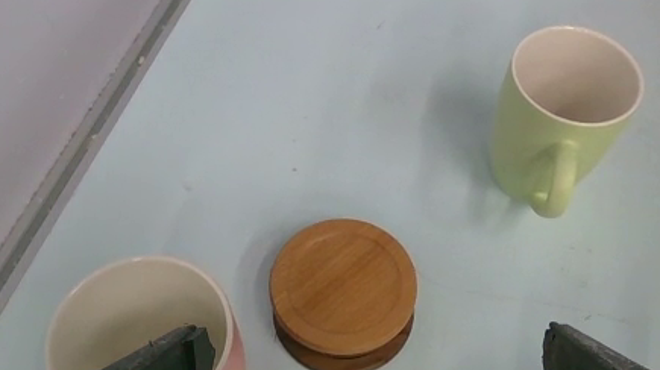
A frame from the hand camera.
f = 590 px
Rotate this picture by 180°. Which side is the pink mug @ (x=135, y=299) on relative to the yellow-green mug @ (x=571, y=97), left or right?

right

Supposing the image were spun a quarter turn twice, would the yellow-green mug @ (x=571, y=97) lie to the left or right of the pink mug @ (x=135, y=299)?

left

